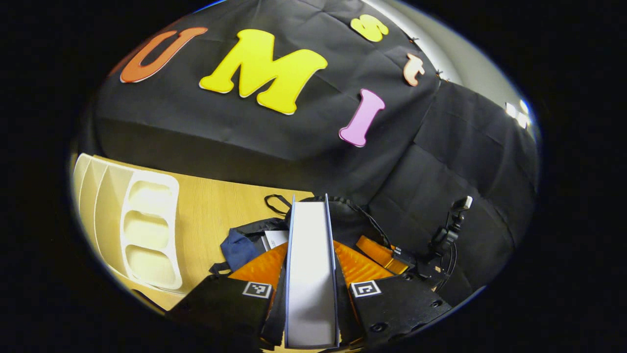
measured depth of the desk at <205, 215> - 37.1cm
nearer to lens (the book at <311, 274> / point <431, 138>) - the book at <311, 274>
point <442, 176> distance from viewpoint - 67.0cm
distance the desk at <205, 215> to the book at <311, 274> - 42.6cm
camera depth of point <360, 137> - 59.7cm
